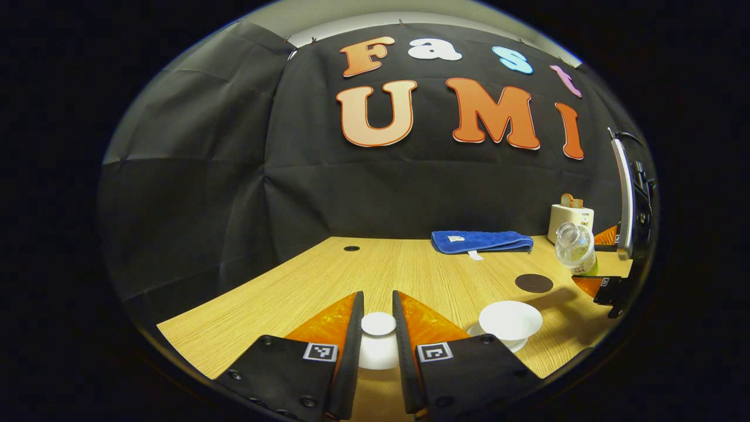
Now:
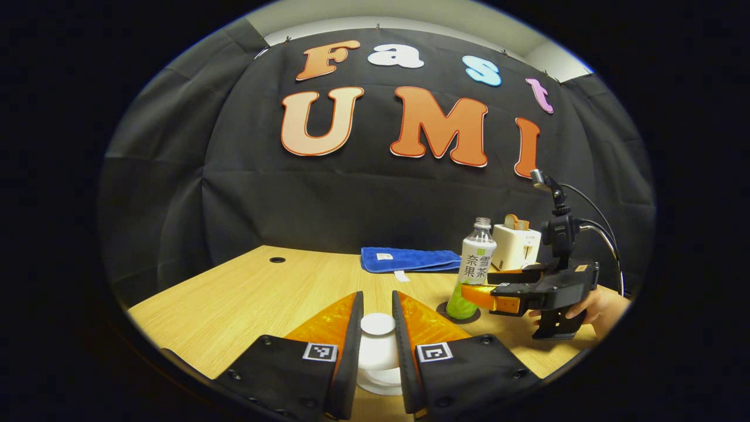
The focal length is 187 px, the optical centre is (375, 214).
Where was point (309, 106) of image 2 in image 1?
[365, 101]
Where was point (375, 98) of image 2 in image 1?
[428, 90]
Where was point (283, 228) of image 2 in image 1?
[354, 218]
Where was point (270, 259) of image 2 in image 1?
[344, 248]
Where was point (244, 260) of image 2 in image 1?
[318, 251]
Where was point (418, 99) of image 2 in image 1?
[469, 89]
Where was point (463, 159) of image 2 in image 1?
[519, 143]
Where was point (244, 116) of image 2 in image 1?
[297, 114]
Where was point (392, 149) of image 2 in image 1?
[455, 136]
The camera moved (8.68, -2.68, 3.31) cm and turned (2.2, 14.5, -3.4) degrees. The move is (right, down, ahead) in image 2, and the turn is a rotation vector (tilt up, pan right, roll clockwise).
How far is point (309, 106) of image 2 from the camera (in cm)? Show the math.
Same point in image 1: (365, 101)
Lens distortion: too large to triangulate
Estimated depth ≈ 55.8 cm
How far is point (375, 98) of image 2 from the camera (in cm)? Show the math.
Same point in image 1: (428, 90)
Lens distortion: too large to triangulate
Estimated depth ≈ 55.2 cm
